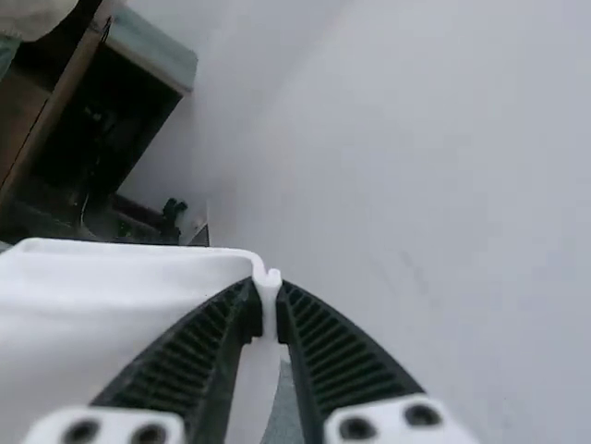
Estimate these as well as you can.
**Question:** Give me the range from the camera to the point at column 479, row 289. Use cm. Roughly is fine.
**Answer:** Close to 32 centimeters.

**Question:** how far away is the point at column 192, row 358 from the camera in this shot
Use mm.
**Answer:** The depth is 90 millimeters.

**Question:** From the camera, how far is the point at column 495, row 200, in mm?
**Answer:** That's 327 millimeters.

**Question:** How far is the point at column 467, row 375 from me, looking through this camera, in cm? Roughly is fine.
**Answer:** Depth: 32 centimeters.

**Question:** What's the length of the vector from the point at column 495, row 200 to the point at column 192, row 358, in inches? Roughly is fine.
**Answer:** Straight line: 12 inches.

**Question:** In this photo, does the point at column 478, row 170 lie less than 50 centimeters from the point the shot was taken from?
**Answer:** yes

